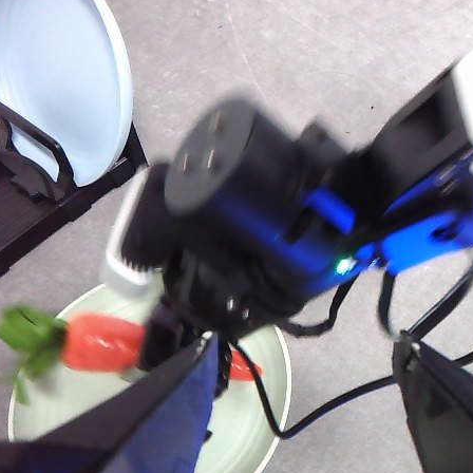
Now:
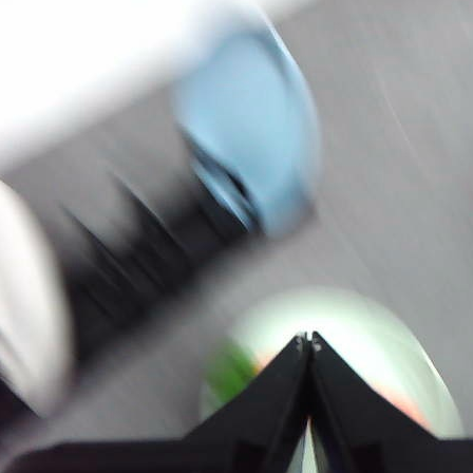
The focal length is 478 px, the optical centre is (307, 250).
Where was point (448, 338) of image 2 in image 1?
hidden
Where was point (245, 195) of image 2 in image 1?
[59, 158]
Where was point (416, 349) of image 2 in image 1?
hidden
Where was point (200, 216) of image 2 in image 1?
[11, 186]
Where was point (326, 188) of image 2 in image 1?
[167, 145]
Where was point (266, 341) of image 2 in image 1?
hidden
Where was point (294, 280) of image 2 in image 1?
hidden
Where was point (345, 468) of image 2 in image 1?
on the gripper
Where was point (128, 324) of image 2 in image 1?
out of view
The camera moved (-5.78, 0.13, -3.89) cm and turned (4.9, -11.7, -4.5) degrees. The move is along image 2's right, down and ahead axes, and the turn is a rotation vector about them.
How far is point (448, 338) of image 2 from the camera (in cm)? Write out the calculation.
Match in image 1: hidden, so can't triangulate
Depth by eye ≈ 44.7 cm
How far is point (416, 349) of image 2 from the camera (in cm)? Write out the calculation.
Match in image 1: hidden, so can't triangulate
Depth by eye ≈ 44.1 cm
